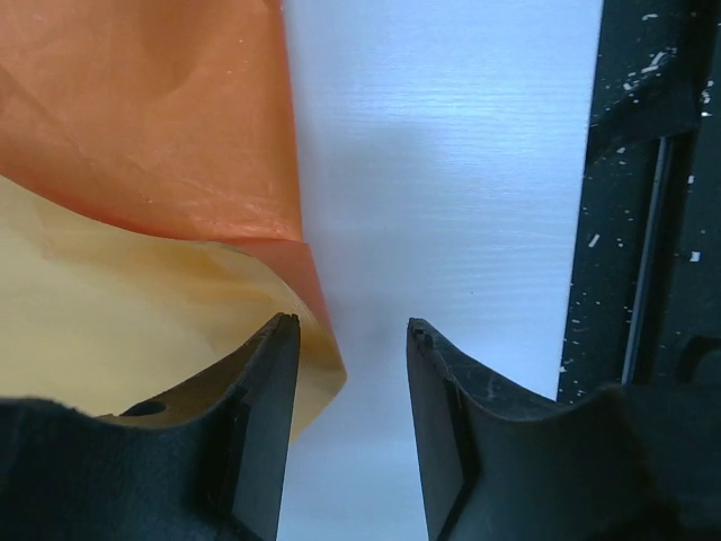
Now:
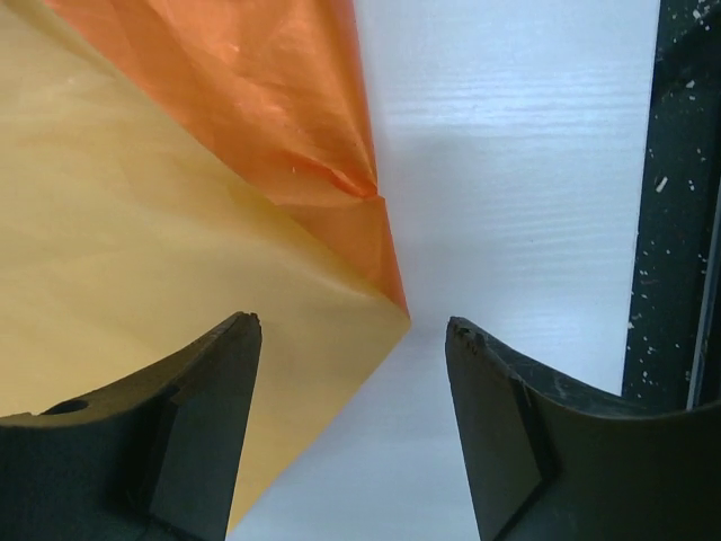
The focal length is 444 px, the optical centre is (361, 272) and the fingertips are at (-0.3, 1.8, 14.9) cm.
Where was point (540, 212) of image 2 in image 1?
[480, 264]
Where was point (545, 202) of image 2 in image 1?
[484, 254]
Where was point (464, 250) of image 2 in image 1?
[407, 300]
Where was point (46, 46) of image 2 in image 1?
out of view
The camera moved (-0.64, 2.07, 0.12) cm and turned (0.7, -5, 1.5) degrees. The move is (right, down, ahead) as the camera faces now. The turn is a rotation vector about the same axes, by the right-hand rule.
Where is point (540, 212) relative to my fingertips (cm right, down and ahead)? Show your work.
In image 1: (480, 264)
Lens distortion: small
With the camera's turn undone = (480, 264) rotated by (-0.7, 5, -1.5) degrees = (522, 266)
Disparity in y = 266 - 212 = 54 px
Pixels from centre = 266 - 272 = -6 px
Depth = (focal length * move down - pixels from centre * move ahead) / disparity = (444 * 2.07 - (-6) * 0.12) / 54 = (919.08 - (-0.72)) / 54 = 919.8 / 54 = 17.0 cm
Right of the camera = (x - centre x) * depth / focal length = (540 - 361) * 17.0 / 444 = 6.9 cm
Down from the camera = (y - centre y) * depth / focal length = (212 - 272) * 17.0 / 444 = -2.3 cm
Offset = (right, down, depth) - fingertips = (6.9, -2.3, 17.0) - (-0.3, 1.8, 14.9) = (7.2, -4.1, 2.1) cm
If I closed now, would that point be between the fingertips? no
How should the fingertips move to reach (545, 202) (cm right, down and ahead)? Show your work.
In image 1: (484, 254)
Lens distortion: small
With the camera's turn undone = (484, 254) rotated by (-0.7, 5, -1.5) degrees = (526, 255)
Disparity in y = 255 - 202 = 53 px
Pixels from centre = 255 - 272 = -17 px
Depth = (focal length * move down - pixels from centre * move ahead) / disparity = (444 * 2.07 - (-17) * 0.12) / 53 = (919.08 - (-2.04)) / 53 = 921.12 / 53 = 17.4 cm
Right of the camera = (x - centre x) * depth / focal length = (545 - 361) * 17.4 / 444 = 7.2 cm
Down from the camera = (y - centre y) * depth / focal length = (202 - 272) * 17.4 / 444 = -2.7 cm
Offset = (right, down, depth) - fingertips = (7.2, -2.7, 17.4) - (-0.3, 1.8, 14.9) = (7.5, -4.5, 2.5) cm
If I closed now, would that point be between the fingertips? no
